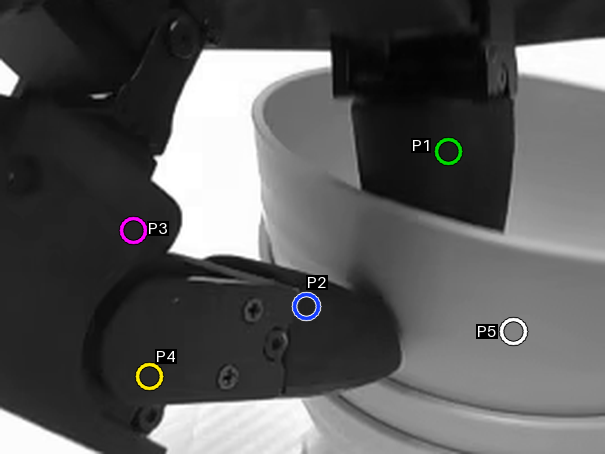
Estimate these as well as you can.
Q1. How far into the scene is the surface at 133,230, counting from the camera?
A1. approx. 11.1 cm

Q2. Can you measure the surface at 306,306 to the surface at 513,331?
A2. approx. 3.4 cm

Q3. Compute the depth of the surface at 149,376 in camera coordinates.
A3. approx. 11.1 cm

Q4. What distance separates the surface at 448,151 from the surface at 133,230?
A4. approx. 5.2 cm

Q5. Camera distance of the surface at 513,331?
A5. approx. 13.9 cm

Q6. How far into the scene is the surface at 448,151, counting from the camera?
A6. approx. 13.7 cm

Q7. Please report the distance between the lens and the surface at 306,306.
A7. approx. 12.9 cm

